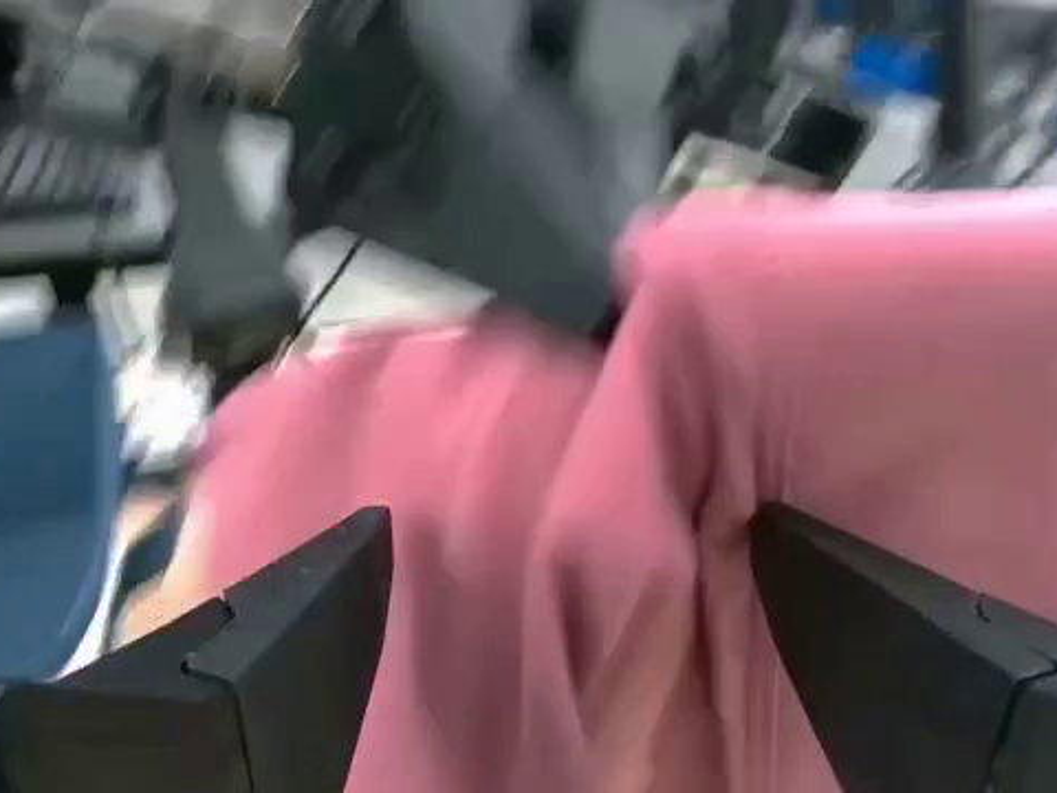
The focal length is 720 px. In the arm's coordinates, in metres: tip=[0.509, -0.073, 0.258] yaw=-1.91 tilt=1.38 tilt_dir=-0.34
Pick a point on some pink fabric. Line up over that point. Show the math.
Pink fabric: at (677, 485)
Spot straight below the gripper: (569, 528)
Gap right in the image: about 0.013 m
Gap up in the image: about -0.008 m, after correcting for the viewing angle (in raw pixels, the point is above the landing spot)
Image right, in the arm's axes = (cos(yaw), sin(yaw)) = (cos(-1.91), sin(-1.91)) = (-0.333, -0.943)
Image up, in the arm's axes = (-sin(yaw), cos(yaw)) = (0.943, -0.333)
Move = gap right * image right + gap up * image up = 0.013 * (-0.333, -0.943) + (-0.008) * (0.943, -0.333) = (-0.012, -0.010) m
Goal = tip + move = (0.509, -0.073) + (-0.012, -0.010) = (0.497, -0.083) m
Length of the move = sqrt((-0.012)^2 + (-0.010)^2) = 0.016 m
Lined up to begin with (within 0.02 m)? 0.016 < 0.02, so yes
